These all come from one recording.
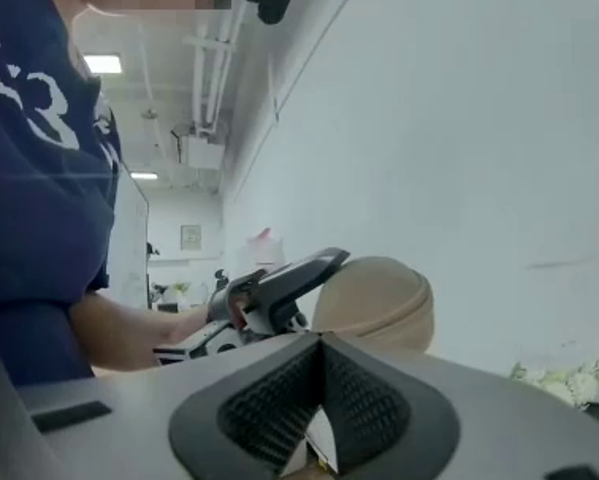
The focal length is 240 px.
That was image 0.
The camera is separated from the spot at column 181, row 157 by 3.88 m.
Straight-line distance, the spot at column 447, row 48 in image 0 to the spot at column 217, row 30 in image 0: 1.88 m.
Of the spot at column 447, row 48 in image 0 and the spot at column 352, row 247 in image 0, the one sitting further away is the spot at column 352, row 247 in image 0.
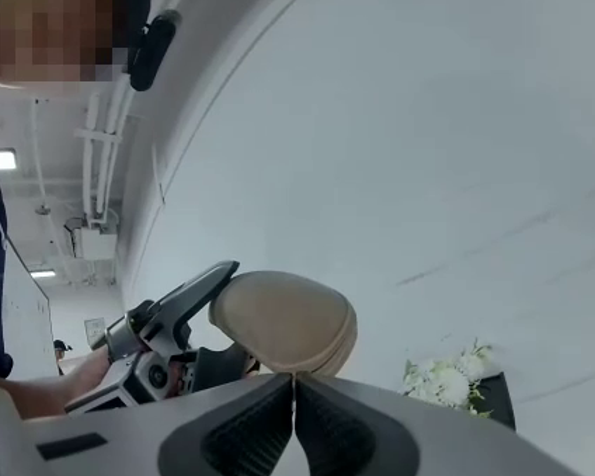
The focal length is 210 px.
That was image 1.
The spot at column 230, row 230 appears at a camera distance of 0.83 m.
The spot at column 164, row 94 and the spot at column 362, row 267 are 2.42 m apart.
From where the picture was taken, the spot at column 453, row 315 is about 0.33 m away.
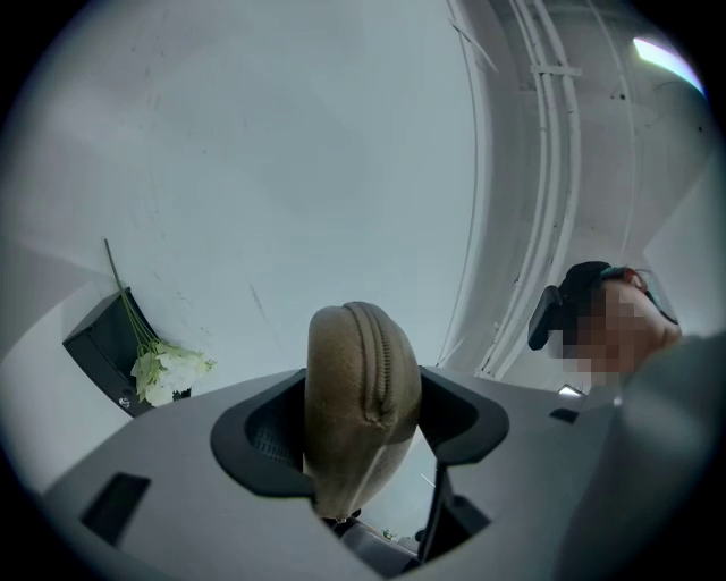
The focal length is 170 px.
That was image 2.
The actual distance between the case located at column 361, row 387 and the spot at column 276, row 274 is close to 0.35 m.
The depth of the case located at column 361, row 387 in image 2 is 0.06 m.
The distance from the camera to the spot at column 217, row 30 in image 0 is 1.45 m.
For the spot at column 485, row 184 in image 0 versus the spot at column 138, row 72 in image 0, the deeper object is the spot at column 138, row 72 in image 0.
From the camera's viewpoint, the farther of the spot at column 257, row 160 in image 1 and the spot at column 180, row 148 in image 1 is the spot at column 180, row 148 in image 1.
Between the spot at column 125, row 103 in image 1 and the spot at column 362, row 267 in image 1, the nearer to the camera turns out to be the spot at column 362, row 267 in image 1.
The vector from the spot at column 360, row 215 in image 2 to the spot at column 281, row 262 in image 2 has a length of 0.23 m.
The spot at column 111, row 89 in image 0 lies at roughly 2.45 m from the camera.
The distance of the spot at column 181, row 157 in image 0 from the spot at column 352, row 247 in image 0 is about 4.08 m.
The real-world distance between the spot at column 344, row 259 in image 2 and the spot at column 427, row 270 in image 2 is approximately 0.44 m.
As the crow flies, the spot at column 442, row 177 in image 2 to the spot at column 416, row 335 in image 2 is 0.78 m.
